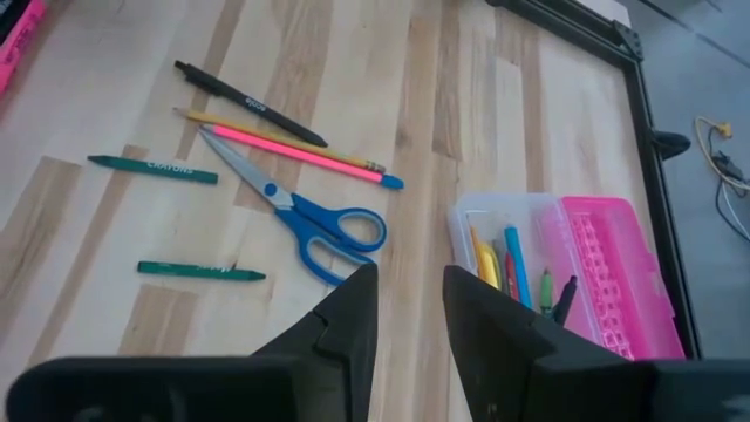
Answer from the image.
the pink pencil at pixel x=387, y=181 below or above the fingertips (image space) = Above.
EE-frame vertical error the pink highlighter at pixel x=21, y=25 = 87 mm up.
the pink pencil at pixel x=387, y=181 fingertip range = 263 mm.
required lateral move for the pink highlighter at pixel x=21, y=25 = Left.
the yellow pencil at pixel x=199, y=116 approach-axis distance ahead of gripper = 229 mm.
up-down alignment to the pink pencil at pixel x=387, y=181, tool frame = 45 mm down.
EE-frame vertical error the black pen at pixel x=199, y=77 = 50 mm up.
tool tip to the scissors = 223 mm.
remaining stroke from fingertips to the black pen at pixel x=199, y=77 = 249 mm.
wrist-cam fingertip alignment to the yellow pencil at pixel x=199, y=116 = 158 mm to the left, 19 mm up.
